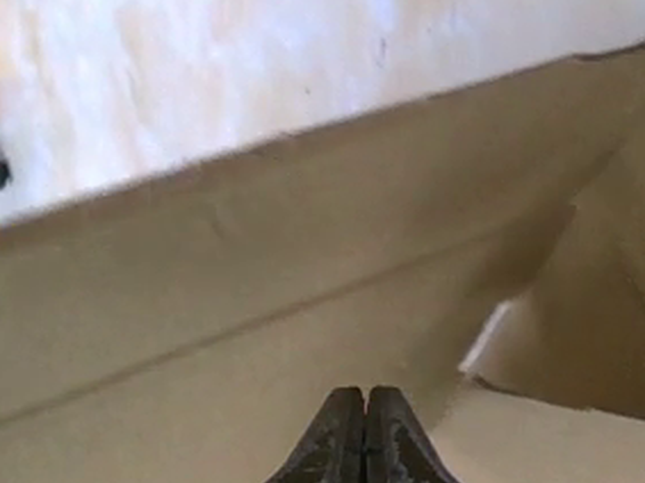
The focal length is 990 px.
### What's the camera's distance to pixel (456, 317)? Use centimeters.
around 16.8 cm

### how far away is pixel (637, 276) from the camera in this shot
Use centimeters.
around 16.8 cm

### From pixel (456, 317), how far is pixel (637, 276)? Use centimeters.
around 3.2 cm

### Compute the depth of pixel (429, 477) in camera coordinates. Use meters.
around 0.103 m

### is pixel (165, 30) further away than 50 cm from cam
no

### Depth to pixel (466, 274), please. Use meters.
around 0.162 m

